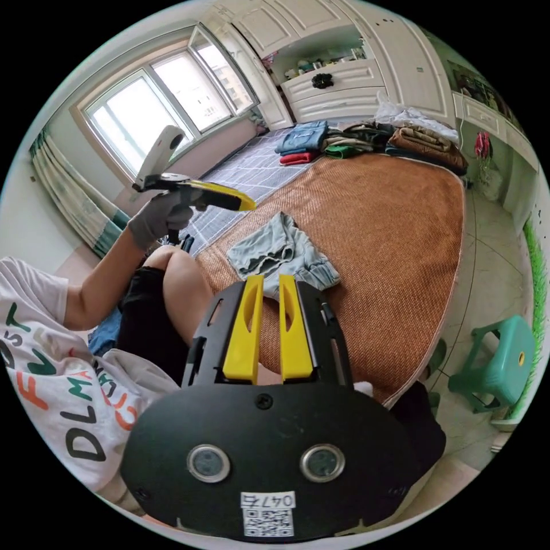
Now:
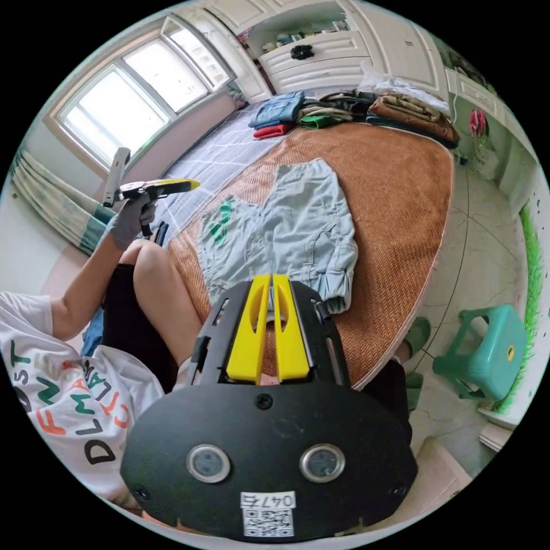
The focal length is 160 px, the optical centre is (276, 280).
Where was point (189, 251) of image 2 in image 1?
[220, 264]
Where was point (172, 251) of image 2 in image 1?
[200, 264]
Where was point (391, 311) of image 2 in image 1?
[426, 320]
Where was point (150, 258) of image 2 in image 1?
[183, 265]
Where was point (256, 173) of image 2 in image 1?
[287, 196]
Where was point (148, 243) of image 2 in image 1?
[178, 250]
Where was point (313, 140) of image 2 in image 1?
[339, 169]
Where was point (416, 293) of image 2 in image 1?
[444, 303]
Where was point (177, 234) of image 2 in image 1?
[206, 247]
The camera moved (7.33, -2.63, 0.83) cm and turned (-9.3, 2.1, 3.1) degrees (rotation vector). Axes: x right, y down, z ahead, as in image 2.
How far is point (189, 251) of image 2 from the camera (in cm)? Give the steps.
In image 1: (220, 264)
Lens distortion: too large to triangulate
Depth ~ 44.6 cm
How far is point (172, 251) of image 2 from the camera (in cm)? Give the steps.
In image 1: (200, 264)
Lens distortion: too large to triangulate
Depth ~ 48.5 cm
